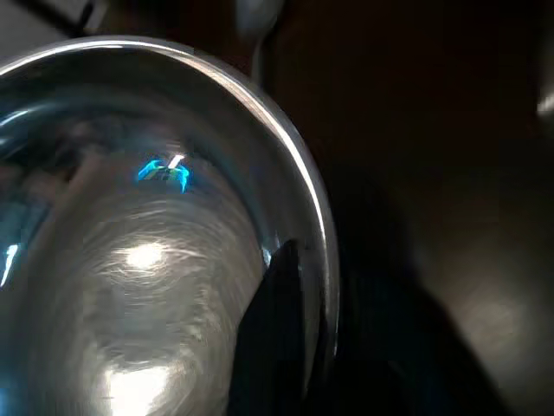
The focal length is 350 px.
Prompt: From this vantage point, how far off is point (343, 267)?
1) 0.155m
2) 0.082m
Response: 2

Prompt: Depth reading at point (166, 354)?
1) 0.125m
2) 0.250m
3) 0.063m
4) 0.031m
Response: 1

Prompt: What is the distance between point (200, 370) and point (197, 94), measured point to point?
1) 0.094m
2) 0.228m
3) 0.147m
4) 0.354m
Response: 1

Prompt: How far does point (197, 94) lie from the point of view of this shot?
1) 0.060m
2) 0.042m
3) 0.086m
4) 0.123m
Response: 4

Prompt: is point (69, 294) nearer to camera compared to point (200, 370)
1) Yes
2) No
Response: 2

